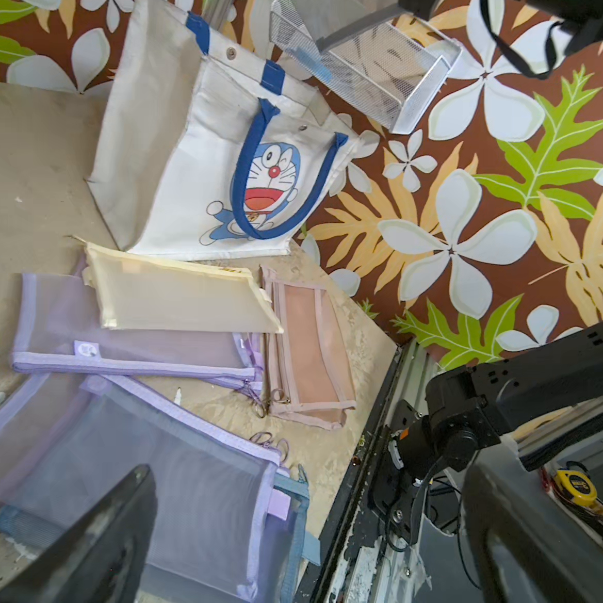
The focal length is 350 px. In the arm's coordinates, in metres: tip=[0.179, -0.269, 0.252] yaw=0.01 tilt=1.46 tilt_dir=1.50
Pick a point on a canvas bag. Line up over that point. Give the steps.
Canvas bag: pixel (183, 172)
Going straight down, the gripper lands: below the image
Gap right in the image: about -0.104 m
Gap up in the image: about 0.338 m
Image right, in the arm's axes = (cos(yaw), sin(yaw)) = (cos(0.01), sin(0.01)) = (1.000, 0.010)
Image up, in the arm's axes = (-sin(yaw), cos(yaw)) = (-0.010, 1.000)
Move = gap right * image right + gap up * image up = -0.104 * (1.000, 0.010) + 0.338 * (-0.010, 1.000) = (-0.107, 0.337) m
Target = tip + move = (0.179, -0.269) + (-0.107, 0.337) = (0.072, 0.068) m
Length of the move = sqrt((-0.107)^2 + 0.337^2) = 0.354 m
Lined up before the move (within 0.02 m)? 0.354 >= 0.02, so no
